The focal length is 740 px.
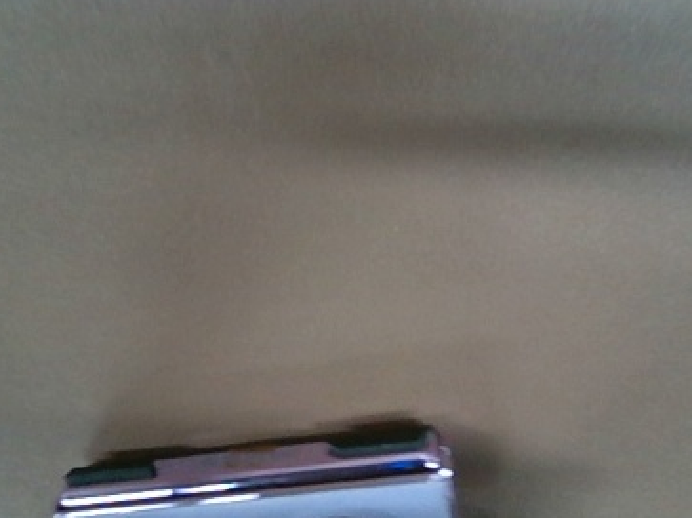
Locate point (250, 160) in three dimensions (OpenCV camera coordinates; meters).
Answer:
(-0.015, -0.015, 0.116)

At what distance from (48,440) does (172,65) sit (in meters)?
0.075

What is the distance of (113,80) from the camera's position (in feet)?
0.365

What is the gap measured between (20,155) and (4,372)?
0.136 ft

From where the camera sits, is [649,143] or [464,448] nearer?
[649,143]

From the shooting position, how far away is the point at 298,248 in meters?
0.122

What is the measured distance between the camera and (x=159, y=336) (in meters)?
0.129

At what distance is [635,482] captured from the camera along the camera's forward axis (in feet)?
0.463

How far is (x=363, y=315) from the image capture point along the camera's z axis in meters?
0.127

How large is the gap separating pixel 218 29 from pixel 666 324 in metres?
0.088

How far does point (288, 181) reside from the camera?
0.117 m

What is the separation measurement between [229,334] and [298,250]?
0.80 inches

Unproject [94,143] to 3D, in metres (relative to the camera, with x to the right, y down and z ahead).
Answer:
(-0.039, -0.018, 0.115)

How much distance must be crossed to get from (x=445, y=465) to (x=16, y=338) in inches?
3.07

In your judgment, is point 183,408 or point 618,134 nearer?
point 618,134

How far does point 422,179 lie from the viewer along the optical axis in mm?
117

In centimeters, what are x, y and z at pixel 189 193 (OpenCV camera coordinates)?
(-2.5, -1.0, 11.8)

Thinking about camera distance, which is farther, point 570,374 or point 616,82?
point 570,374

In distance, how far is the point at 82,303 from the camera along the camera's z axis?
126 millimetres

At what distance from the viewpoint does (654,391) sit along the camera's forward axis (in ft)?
0.435
